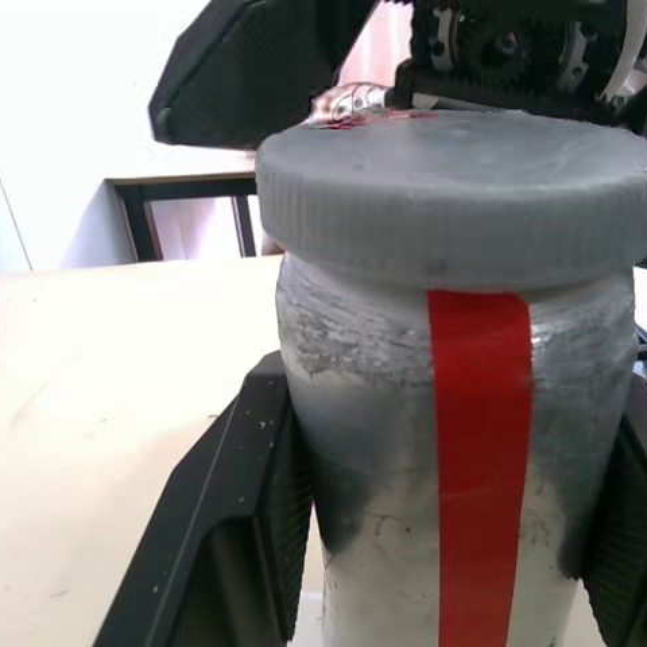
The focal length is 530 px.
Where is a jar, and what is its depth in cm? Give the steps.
Pixel: (473, 551)
Endpoints: (289, 379), (628, 379)
Size in pixels = 628 - 289 = 339 px
True size ≈ 4.1 cm
Depth = focal length · true size / size in pixels = 530 · 4.1 / 339 = 6.4 cm
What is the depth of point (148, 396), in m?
0.37
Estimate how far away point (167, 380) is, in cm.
38.6
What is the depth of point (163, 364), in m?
0.41
